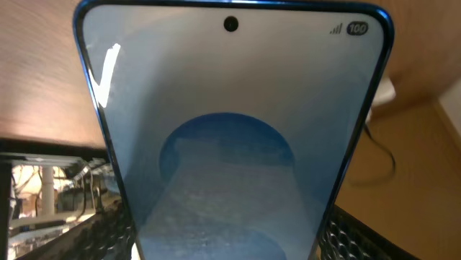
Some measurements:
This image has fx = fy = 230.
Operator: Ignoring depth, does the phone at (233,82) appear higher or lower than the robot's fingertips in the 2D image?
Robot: Higher.
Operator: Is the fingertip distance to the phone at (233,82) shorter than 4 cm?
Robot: No.
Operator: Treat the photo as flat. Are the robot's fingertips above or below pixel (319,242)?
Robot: Above.
